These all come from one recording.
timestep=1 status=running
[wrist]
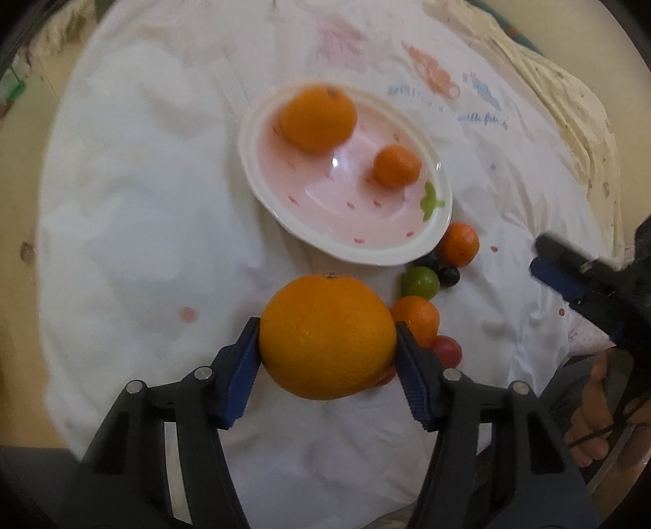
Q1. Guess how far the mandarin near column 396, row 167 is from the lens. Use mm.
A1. Approximately 200 millimeters.

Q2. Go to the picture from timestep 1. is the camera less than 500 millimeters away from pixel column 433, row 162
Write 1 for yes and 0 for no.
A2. 1

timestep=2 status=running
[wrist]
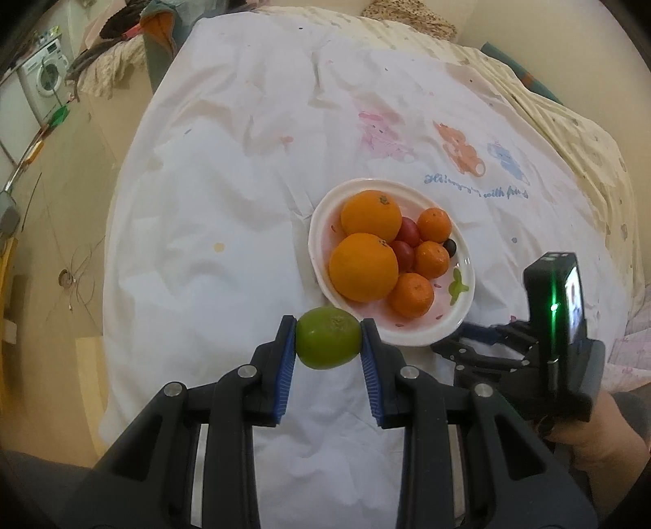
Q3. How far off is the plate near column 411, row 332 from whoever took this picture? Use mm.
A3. Approximately 219 millimeters.

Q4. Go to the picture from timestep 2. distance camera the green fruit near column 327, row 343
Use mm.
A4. Approximately 109 millimeters.

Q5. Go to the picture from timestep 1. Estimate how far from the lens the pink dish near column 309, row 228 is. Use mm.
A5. Approximately 167 millimeters.

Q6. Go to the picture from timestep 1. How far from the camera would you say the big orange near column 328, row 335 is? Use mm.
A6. Approximately 90 millimeters.

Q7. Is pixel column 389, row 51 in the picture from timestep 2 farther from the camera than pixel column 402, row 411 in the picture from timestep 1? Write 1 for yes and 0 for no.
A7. 1

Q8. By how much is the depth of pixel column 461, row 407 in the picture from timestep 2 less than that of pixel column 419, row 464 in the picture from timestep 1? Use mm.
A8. 87 millimeters.

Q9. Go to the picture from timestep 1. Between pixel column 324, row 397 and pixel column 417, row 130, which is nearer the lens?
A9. Pixel column 324, row 397.

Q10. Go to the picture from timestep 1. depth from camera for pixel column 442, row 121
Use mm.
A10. Approximately 271 millimeters.

